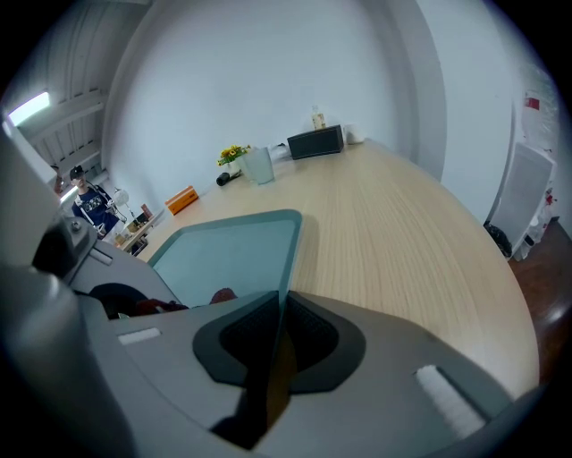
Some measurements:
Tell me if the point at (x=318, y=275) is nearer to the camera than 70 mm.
Nope
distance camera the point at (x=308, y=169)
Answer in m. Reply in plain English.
In this image, the depth of the point at (x=308, y=169) is roughly 0.390 m.
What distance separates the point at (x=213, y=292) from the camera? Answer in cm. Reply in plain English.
The camera is separated from the point at (x=213, y=292) by 14.1 cm.
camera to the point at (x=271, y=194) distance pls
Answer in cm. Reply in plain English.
The depth of the point at (x=271, y=194) is 31.6 cm.
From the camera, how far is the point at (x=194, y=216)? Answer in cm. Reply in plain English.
From the lens, the point at (x=194, y=216) is about 39.2 cm away.
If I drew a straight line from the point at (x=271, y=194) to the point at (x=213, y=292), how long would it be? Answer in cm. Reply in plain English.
The distance from the point at (x=271, y=194) to the point at (x=213, y=292) is 24.1 cm.
